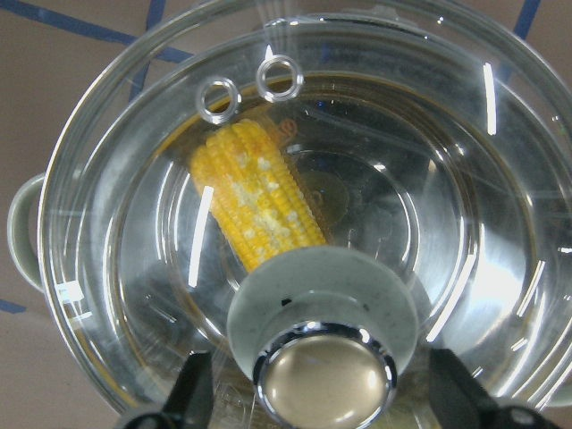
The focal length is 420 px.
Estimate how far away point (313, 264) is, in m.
0.150
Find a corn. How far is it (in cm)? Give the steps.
Pixel: (261, 210)
Opposite edges: (215, 216), (292, 176)
Size in the image = √((292 − 215)² + (216 − 176)²) = 87 px
Actual size ≈ 4.7 cm
Distance from the camera = focal length × actual size / size in the image = 420 × 4.7 / 87 = 22.7 cm
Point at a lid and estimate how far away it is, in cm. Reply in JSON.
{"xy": [391, 131], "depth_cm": 24.6}
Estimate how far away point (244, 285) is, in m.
0.154
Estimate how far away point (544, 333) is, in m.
0.199
